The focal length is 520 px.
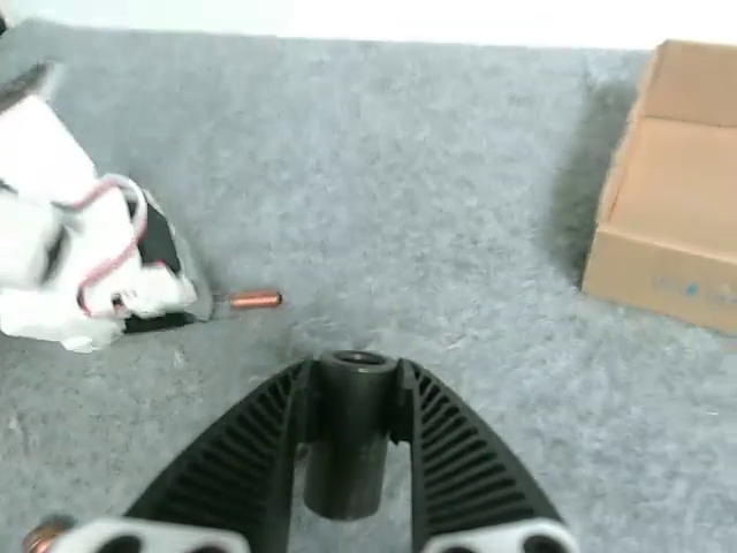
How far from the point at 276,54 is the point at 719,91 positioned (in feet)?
1.15

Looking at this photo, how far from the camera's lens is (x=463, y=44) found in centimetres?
42.9

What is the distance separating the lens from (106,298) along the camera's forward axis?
0.20 m

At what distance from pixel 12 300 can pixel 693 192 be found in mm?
333

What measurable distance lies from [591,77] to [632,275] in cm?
19.7

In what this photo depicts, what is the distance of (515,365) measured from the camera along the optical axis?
0.25 m

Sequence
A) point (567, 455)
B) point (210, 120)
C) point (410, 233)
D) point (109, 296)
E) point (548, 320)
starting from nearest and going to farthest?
1. point (109, 296)
2. point (567, 455)
3. point (548, 320)
4. point (410, 233)
5. point (210, 120)

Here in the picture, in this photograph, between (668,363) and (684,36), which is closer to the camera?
(668,363)

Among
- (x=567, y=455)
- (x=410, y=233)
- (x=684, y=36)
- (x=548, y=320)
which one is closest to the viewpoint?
(x=567, y=455)

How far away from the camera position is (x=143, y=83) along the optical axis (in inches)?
19.17

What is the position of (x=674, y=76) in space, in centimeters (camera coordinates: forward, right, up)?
(30.9, 17.4, 11.9)

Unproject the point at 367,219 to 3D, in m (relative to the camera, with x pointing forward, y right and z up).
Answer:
(0.327, -0.008, 0.036)

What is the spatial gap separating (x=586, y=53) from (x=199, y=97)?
1.044 ft

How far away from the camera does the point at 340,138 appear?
382 mm

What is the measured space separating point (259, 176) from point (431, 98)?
0.464ft

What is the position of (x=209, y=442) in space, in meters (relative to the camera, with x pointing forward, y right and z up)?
(0.093, -0.031, -0.029)

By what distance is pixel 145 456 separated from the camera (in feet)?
0.84

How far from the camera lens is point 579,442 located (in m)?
0.22

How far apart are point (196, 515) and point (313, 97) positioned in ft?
1.28

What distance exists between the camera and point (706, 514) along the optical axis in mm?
199

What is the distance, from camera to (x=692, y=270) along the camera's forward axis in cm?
22.1

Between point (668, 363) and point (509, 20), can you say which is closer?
point (668, 363)

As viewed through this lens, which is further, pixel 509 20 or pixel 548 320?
pixel 509 20
